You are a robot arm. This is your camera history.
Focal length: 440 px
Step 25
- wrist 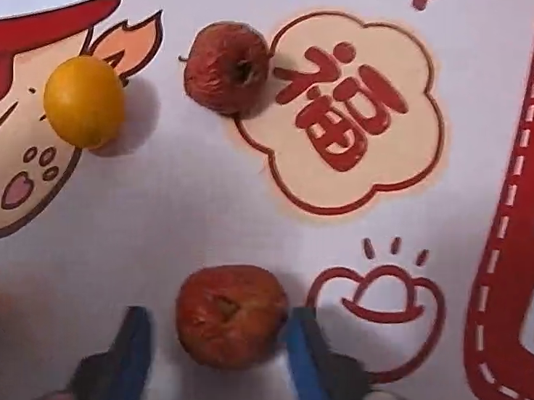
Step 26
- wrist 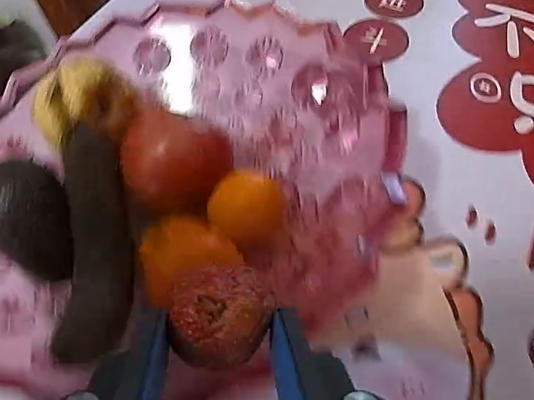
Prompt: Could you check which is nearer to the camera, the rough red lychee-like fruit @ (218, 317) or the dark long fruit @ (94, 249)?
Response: the rough red lychee-like fruit

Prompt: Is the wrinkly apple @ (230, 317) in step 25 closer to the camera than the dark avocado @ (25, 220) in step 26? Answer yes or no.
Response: yes

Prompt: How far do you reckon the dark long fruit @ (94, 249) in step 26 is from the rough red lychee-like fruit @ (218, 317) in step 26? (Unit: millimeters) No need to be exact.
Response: 124 mm

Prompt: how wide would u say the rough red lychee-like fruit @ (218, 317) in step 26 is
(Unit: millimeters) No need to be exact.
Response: 28 mm

